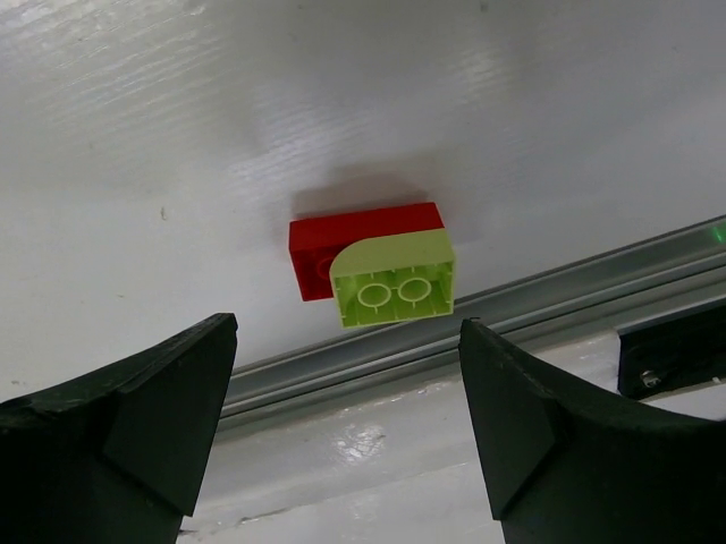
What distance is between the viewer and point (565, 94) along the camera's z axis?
0.170 meters

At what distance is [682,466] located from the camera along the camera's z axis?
0.161 ft

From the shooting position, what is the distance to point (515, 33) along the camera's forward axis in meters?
0.153

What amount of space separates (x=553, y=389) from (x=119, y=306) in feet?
0.693

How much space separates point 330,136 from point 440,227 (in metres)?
0.057

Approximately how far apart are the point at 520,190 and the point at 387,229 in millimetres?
65

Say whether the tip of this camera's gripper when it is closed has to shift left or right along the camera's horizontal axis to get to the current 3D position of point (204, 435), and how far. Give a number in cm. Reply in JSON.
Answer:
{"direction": "left", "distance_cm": 3.8}

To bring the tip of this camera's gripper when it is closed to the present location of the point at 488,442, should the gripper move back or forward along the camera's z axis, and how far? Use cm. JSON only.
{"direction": "back", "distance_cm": 3.7}

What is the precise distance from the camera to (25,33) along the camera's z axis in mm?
139

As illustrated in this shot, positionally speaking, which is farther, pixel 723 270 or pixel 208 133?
pixel 723 270

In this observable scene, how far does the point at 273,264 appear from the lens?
0.705 feet

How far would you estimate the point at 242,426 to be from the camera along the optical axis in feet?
1.040

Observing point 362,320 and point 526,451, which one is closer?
point 526,451

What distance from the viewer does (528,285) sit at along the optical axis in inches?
9.63

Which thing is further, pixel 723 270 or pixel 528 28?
pixel 723 270

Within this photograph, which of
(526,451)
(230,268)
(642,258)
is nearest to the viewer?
(526,451)

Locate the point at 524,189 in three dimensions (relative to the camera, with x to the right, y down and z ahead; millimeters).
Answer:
(72, -39, 198)

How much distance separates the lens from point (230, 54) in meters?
0.149

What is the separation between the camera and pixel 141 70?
0.492 ft

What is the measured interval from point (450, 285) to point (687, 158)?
0.125 m

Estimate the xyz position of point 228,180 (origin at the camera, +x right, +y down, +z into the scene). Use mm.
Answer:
(-55, -39, 181)

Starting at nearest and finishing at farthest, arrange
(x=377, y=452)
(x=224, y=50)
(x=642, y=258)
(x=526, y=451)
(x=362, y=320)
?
(x=526, y=451)
(x=224, y=50)
(x=362, y=320)
(x=642, y=258)
(x=377, y=452)

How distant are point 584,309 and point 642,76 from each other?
14.8cm

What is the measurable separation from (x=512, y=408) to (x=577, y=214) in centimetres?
14.7

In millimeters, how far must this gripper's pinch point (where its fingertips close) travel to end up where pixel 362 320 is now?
36

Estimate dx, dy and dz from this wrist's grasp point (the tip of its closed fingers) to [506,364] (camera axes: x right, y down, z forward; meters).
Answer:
(0.038, 0.003, -0.049)

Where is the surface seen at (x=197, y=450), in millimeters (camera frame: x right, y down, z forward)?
(-44, 46, 117)
